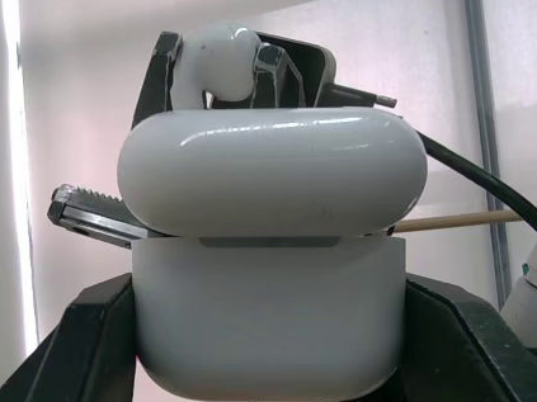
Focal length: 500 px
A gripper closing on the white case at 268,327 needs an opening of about 0.028 m.
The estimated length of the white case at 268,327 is 0.047 m.
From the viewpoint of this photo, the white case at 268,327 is 0.087 m away.
